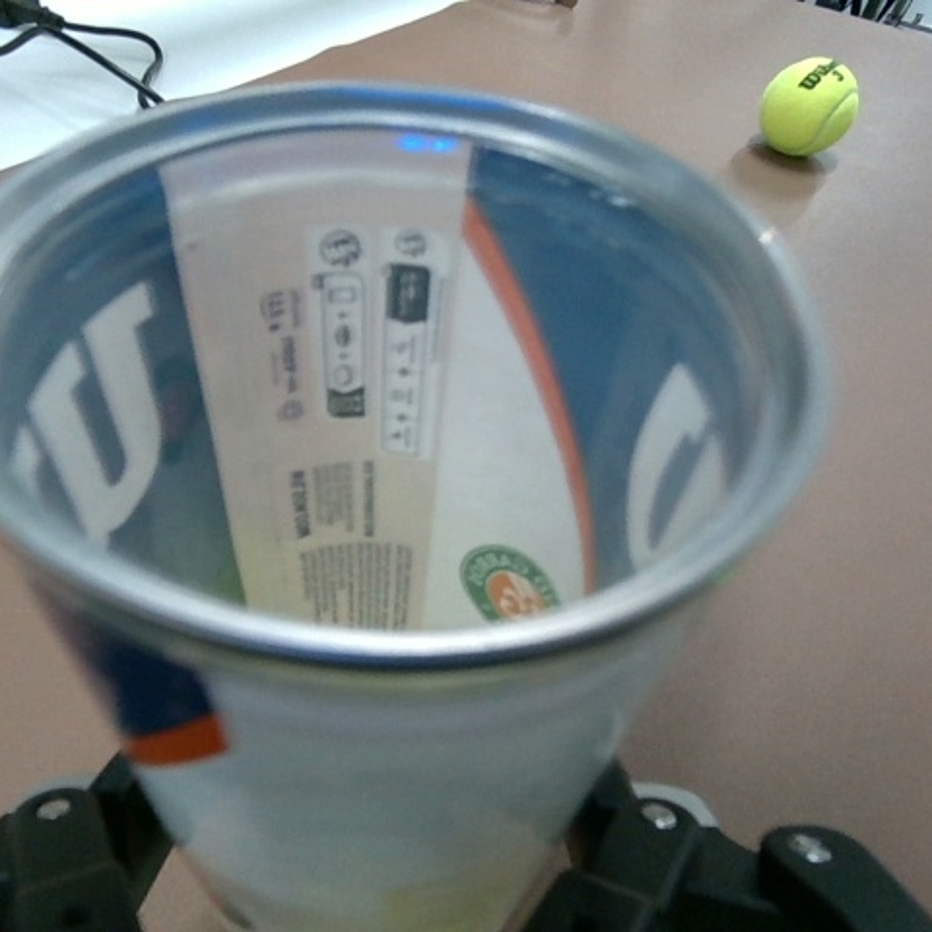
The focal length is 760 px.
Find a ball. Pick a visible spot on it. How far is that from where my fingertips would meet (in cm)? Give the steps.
Where the fingertips would meet: at (378, 758), depth ~ 16.4 cm
Ball: at (808, 107), depth ~ 55.6 cm
Forward = object depth - fingertip depth = 55.6 - 16.4 = 39.2 cm
Right of the fingertips ~ 29.6 cm
Down from the fingertips ~ -33.6 cm
Total distance = sqrt(forward**2 + right**2 + down**2) = sqrt(39.2**2 + 29.6**2 + (-33.6)**2) = 59.5 cm
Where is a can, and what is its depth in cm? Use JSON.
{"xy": [383, 488], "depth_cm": 15.6}
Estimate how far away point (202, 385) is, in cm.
12.7
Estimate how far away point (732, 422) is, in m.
0.104
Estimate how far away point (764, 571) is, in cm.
30.7
